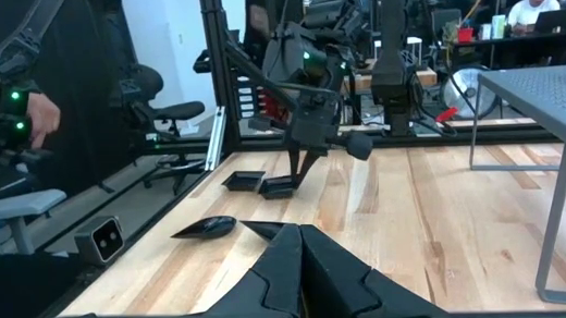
With respect to the grey perforated stand at (565, 96), is the black teardrop-shaped mini plate at (212, 228) on the right or the left as seen in the photo?
left
If the black teardrop-shaped mini plate at (212, 228) were slid to the grey perforated stand at (565, 96), which way would it move in the image, down or up?
up
